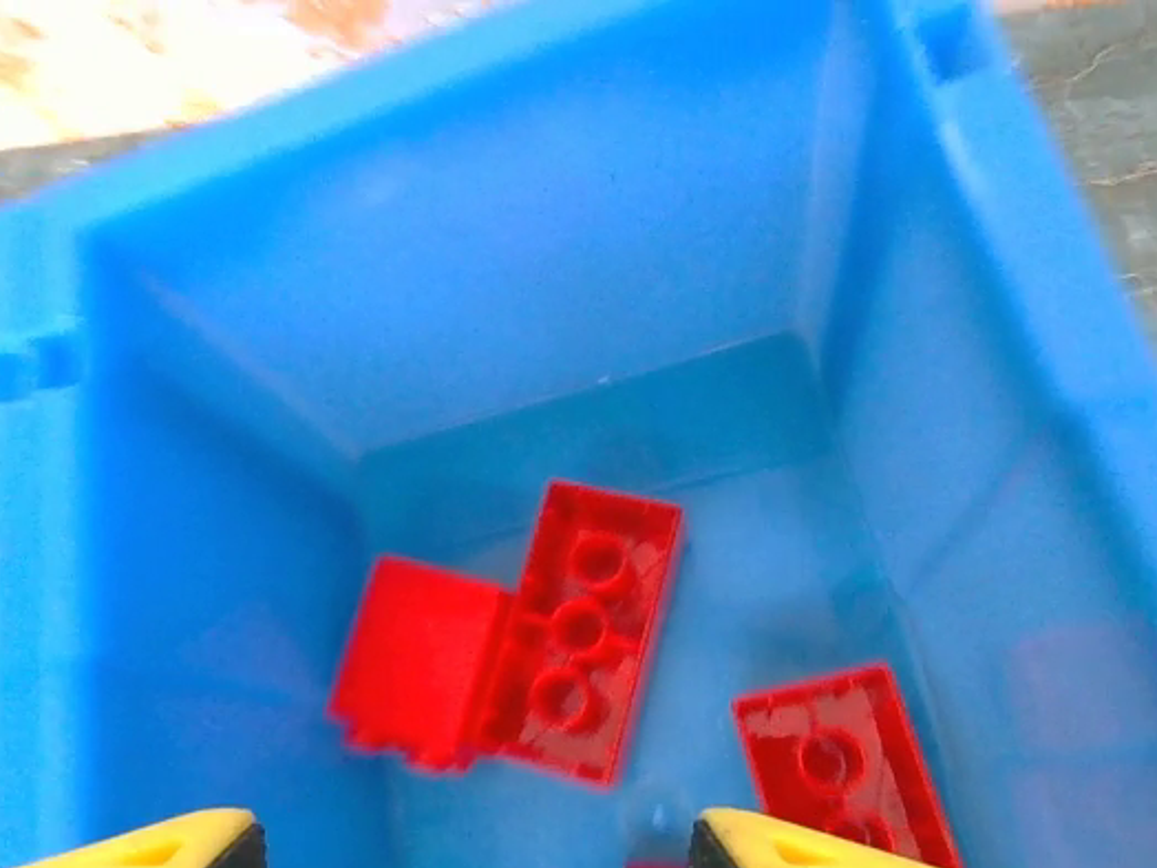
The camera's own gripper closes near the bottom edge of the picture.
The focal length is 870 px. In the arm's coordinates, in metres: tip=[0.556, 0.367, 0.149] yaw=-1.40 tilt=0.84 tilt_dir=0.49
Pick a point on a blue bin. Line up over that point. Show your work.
Blue bin: pixel (420, 266)
Going straight down, the gripper lands at: (640, 831)
Gap right in the image: about -0.026 m
Gap up in the image: about 0.108 m
Image right, in the arm's axes = (cos(yaw), sin(yaw)) = (cos(-1.40), sin(-1.40)) = (0.170, -0.985)
Image up, in the arm's axes = (-sin(yaw), cos(yaw)) = (0.985, 0.170)
Move = gap right * image right + gap up * image up = -0.026 * (0.170, -0.985) + 0.108 * (0.985, 0.170) = (0.102, 0.044) m
New position = tip + move = (0.556, 0.367) + (0.102, 0.044) = (0.658, 0.411) m
Distance to move = sqrt(0.102^2 + 0.044^2) = 0.111 m
Lined up to begin with (within 0.02 m)? 0.111 >= 0.02, so no
